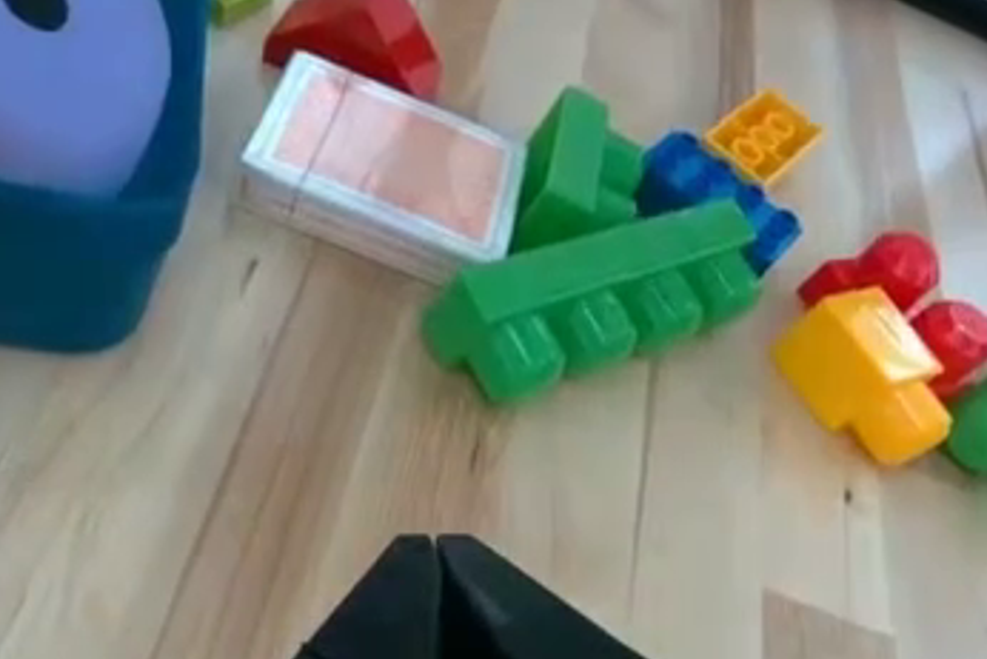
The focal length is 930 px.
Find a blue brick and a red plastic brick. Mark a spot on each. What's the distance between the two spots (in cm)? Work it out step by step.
Blue brick: pixel (686, 178), depth ~ 34.5 cm
Red plastic brick: pixel (349, 21), depth ~ 33.6 cm
Difference across the image ~ 13.7 cm
Depth difference = 34.5 - 33.6 = 0.9 cm
Distance = sqrt(difference across the image**2 + depth difference**2) = sqrt(13.7**2 + 0.9**2) = 13.7 cm
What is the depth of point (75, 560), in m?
0.226
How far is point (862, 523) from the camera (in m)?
0.308
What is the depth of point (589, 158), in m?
0.324
